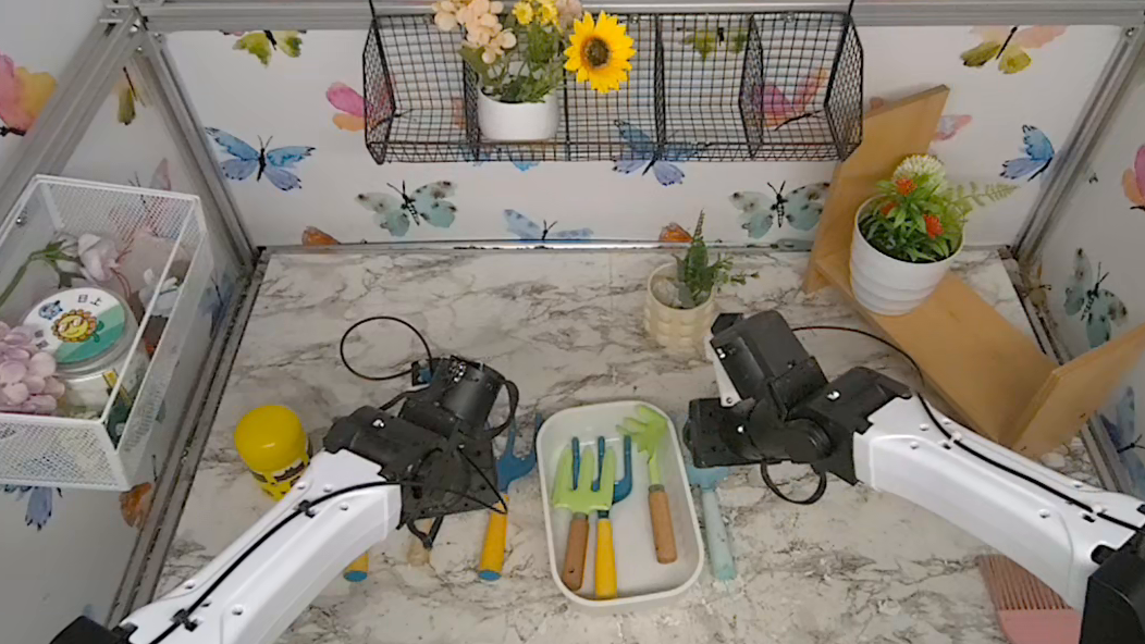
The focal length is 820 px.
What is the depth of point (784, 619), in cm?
88.5
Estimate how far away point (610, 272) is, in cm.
121.0
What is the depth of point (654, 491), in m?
0.95
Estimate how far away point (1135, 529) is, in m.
0.47
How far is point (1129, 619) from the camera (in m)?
0.44
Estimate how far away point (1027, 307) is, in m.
1.19
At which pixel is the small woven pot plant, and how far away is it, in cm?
(679, 296), 104.4 cm
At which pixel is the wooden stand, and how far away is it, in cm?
(970, 346), 103.7 cm
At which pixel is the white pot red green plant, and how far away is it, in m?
(907, 232), 0.945 m
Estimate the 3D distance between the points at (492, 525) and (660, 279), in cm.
39.4
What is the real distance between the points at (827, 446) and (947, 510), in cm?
9.5
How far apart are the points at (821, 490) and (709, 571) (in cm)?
25.3
